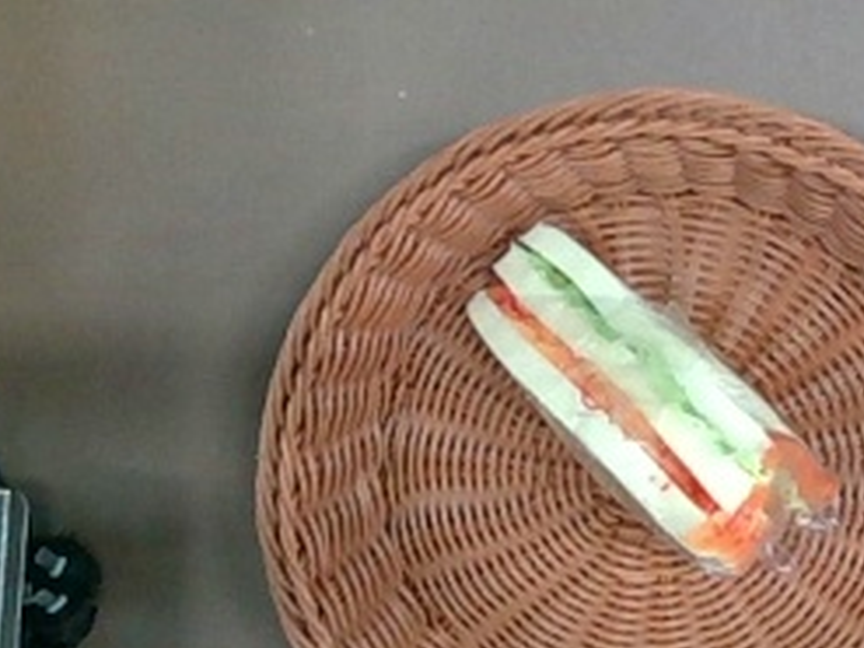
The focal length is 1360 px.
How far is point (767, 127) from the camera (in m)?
0.48
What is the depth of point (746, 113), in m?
0.47
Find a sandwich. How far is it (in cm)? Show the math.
Position in the image: (652, 397)
Opposite edges: (594, 460), (708, 346)
Size in pixels = √((708 − 594)² + (460 − 346)²) = 161 px
Actual size ≈ 5.2 cm
Depth = focal length × actual size / size in pixels = 1360 × 5.2 / 161 = 43.9 cm
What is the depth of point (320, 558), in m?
0.51
